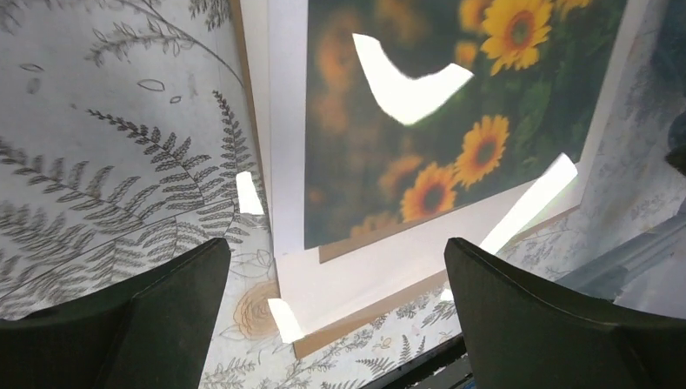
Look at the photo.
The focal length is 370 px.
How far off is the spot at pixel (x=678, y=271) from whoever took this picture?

approx. 64.6 cm

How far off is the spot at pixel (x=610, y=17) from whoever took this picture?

approx. 26.2 cm

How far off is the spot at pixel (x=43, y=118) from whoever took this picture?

approx. 12.3 cm

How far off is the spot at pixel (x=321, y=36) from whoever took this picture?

approx. 15.9 cm

